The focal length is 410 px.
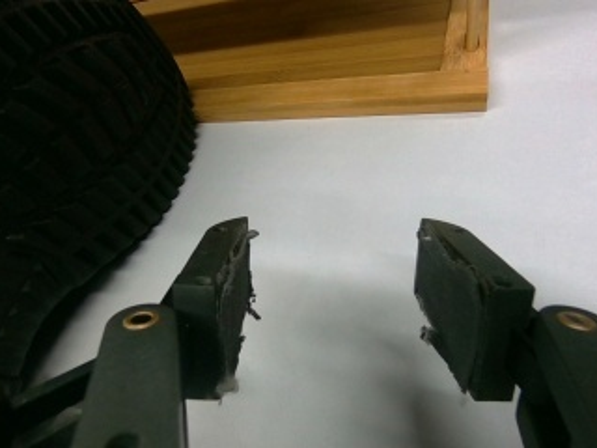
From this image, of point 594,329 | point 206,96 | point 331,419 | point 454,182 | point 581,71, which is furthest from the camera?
point 206,96

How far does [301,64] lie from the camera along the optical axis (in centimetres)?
23.8

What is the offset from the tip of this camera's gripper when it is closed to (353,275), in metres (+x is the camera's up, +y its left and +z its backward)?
(-0.009, -0.010, -0.028)

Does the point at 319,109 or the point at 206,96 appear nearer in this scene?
the point at 319,109

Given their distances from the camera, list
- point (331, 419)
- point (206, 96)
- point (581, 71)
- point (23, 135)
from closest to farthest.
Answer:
point (331, 419) → point (23, 135) → point (581, 71) → point (206, 96)

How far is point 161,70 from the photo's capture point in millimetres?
202

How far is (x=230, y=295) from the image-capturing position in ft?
0.266

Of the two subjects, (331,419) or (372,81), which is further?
(372,81)

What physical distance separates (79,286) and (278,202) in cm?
9.1

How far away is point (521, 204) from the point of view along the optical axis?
0.141m

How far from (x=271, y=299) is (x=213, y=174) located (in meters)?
0.081

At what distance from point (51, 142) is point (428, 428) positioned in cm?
15.1

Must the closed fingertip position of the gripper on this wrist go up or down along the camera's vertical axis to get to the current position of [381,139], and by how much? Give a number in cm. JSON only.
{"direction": "up", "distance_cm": 4.7}

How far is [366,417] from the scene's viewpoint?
11.0cm

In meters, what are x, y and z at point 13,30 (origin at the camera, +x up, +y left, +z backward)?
(0.065, 0.095, -0.135)

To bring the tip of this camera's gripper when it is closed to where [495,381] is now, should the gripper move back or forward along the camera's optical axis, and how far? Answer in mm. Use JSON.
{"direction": "back", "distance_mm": 38}

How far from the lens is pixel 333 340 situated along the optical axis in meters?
0.126

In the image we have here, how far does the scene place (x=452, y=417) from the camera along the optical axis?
10.5cm

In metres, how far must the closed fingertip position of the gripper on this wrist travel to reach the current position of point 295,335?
0.035

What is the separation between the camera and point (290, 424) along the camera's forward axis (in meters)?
0.114

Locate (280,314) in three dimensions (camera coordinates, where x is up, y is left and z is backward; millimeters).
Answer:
(-31, 6, -137)

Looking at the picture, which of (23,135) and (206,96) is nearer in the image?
(23,135)

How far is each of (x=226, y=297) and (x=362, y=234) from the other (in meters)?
0.082

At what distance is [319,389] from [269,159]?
0.111 meters

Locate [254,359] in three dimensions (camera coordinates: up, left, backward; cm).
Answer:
(-4.3, 1.4, -12.9)

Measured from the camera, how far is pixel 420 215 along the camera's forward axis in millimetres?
149
